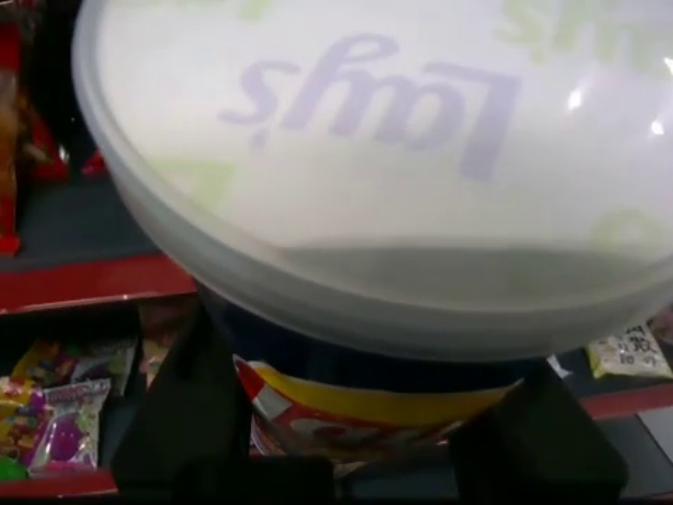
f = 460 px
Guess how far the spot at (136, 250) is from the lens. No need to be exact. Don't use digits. sixteen inches
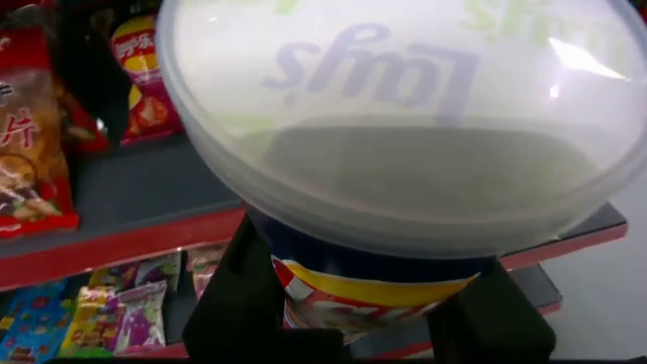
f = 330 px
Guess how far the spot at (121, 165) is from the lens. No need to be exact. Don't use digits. eighteen inches
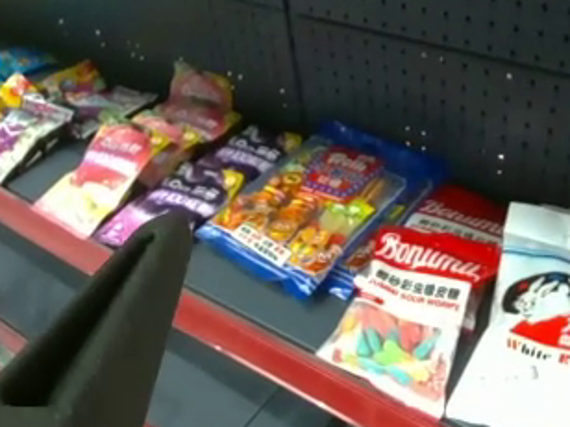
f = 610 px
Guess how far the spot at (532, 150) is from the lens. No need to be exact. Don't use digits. twenty-five inches
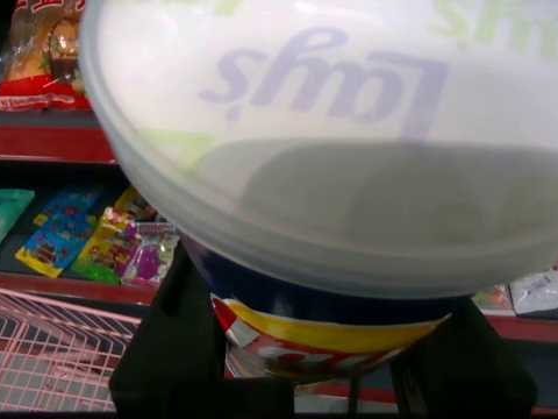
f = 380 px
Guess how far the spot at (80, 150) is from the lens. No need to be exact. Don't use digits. seventeen inches
